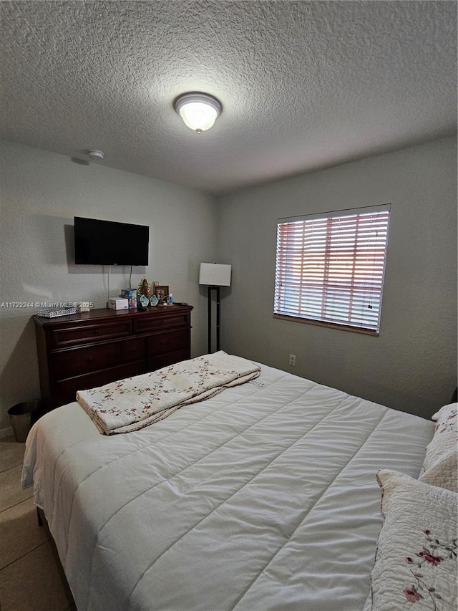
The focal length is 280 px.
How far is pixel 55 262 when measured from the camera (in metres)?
2.65

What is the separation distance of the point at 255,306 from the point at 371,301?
1415 mm

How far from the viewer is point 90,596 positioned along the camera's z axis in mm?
868

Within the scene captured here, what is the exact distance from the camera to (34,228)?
98.2 inches

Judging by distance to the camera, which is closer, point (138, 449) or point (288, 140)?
point (138, 449)

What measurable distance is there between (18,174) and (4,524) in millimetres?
2562

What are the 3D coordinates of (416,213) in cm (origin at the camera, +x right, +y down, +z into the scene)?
(153, -75, 226)

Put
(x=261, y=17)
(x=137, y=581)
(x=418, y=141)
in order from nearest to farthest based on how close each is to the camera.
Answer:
(x=137, y=581), (x=261, y=17), (x=418, y=141)

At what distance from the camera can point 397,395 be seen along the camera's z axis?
2.48 m

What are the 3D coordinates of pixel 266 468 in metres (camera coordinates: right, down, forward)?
(0.16, 0.68, 1.16)

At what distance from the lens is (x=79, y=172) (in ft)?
8.86

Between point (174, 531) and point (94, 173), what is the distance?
3053 millimetres

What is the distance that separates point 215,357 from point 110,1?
83.2 inches

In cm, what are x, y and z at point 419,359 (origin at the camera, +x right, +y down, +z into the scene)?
(161, 45, 234)

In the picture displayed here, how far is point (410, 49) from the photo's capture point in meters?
1.27

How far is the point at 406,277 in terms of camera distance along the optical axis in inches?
92.4

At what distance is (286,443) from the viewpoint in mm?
1318

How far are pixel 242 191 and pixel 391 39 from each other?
246cm

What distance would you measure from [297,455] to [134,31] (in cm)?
202

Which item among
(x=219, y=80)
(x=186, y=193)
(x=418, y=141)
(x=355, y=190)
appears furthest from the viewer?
(x=186, y=193)

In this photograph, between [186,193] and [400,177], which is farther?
[186,193]

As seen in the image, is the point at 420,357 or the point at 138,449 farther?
the point at 420,357

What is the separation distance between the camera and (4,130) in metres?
2.12
